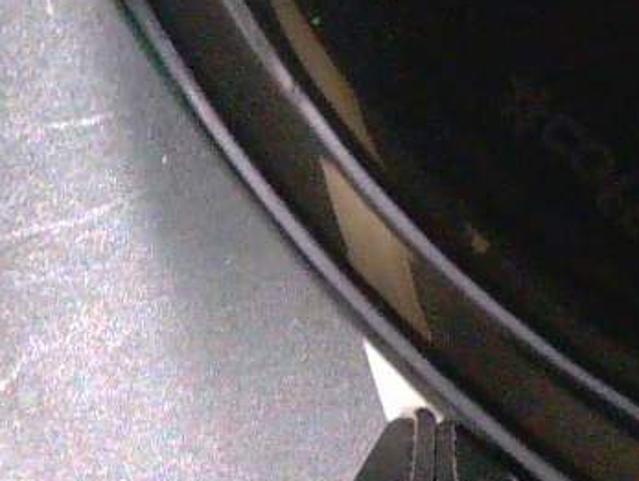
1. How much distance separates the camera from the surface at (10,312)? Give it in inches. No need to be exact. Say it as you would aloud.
four inches
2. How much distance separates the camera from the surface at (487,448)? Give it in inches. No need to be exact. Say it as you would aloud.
three inches
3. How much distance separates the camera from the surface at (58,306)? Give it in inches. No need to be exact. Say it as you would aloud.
four inches
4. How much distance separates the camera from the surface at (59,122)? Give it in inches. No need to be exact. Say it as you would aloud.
four inches
